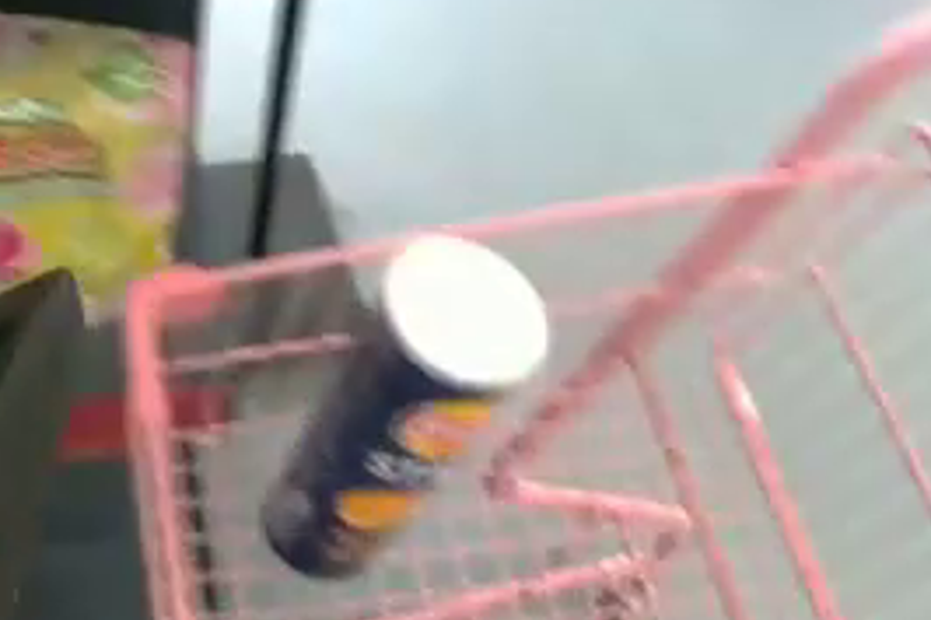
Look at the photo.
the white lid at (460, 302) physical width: 2.7 inches
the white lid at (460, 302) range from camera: 17.7 inches
